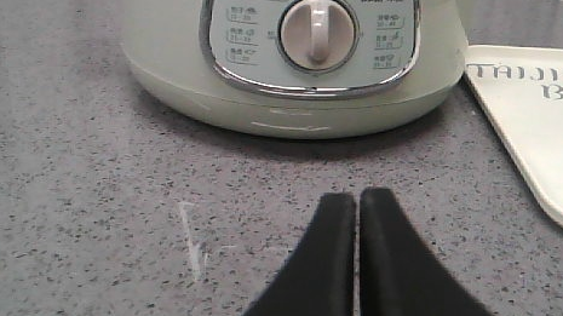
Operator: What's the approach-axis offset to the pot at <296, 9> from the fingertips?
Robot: 7.8 inches.
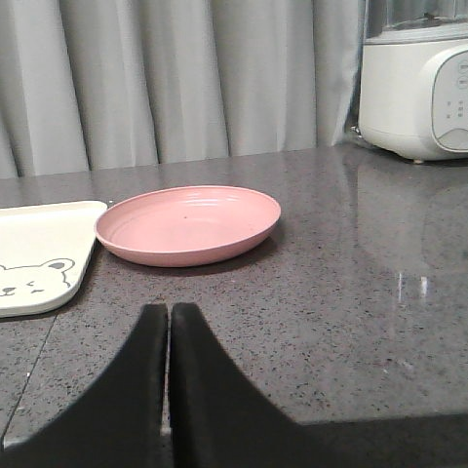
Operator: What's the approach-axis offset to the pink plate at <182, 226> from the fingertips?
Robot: 16.0 inches.
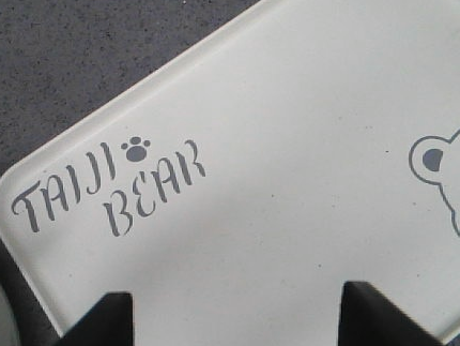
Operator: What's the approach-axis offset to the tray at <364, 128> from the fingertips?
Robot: 10.4 inches.
